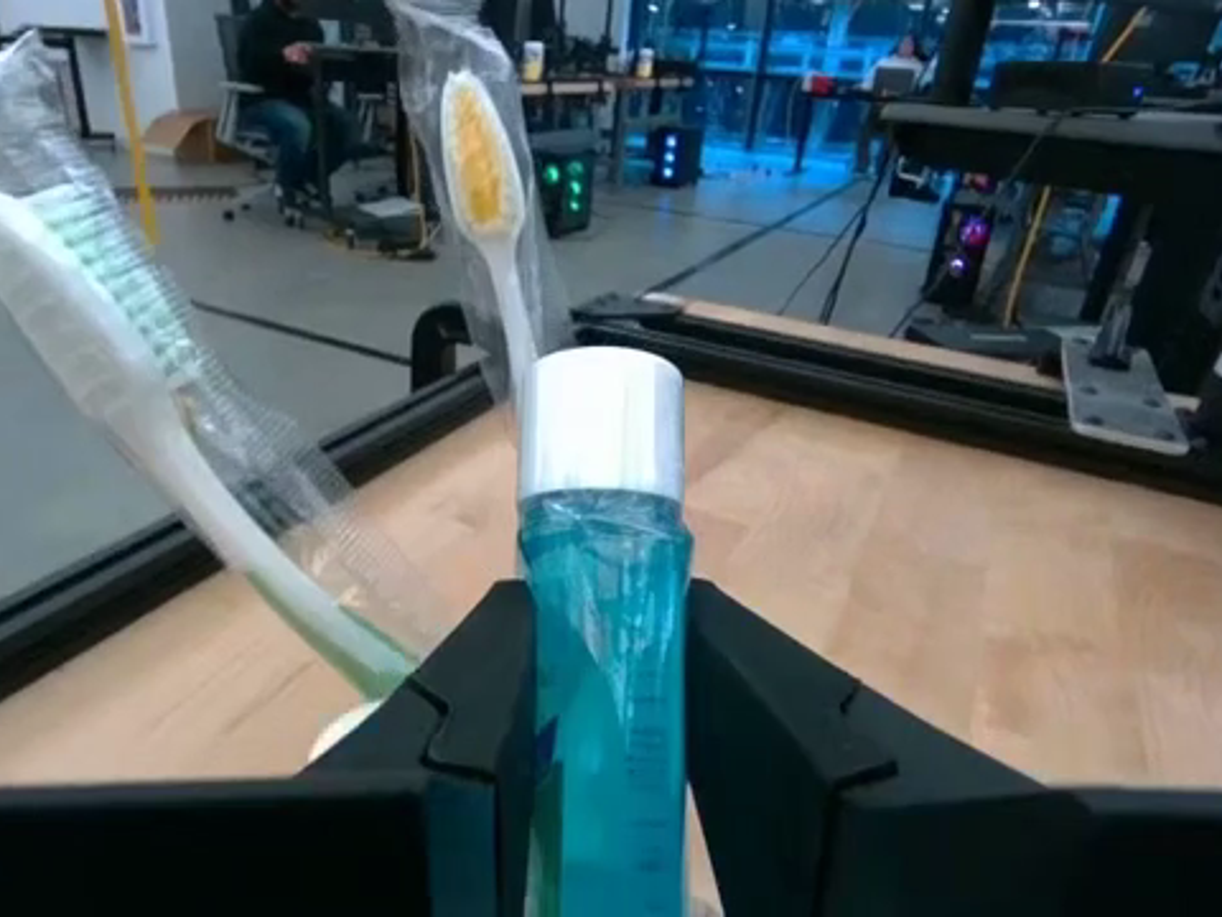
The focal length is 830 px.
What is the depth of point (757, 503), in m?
0.371
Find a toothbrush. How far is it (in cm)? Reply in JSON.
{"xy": [77, 284], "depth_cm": 9.5}
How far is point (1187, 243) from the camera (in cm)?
73.0
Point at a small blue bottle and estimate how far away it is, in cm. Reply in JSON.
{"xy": [604, 536], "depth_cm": 9.5}
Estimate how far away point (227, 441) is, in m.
0.108
